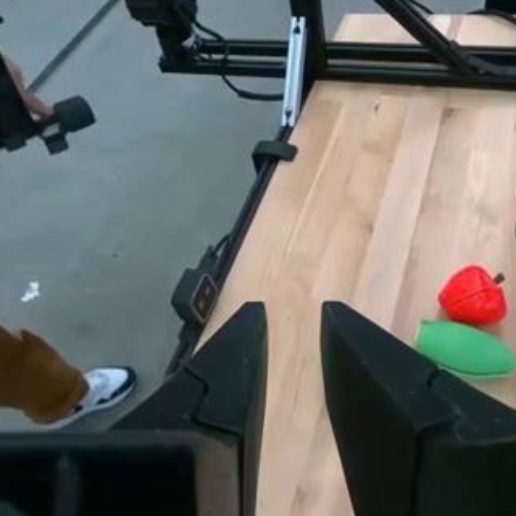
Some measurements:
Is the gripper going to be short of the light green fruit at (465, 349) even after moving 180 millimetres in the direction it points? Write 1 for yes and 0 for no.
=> 1
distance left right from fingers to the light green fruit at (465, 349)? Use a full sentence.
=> Laterally, the light green fruit at (465, 349) lies away from the gripper tips by 7.2 inches right.
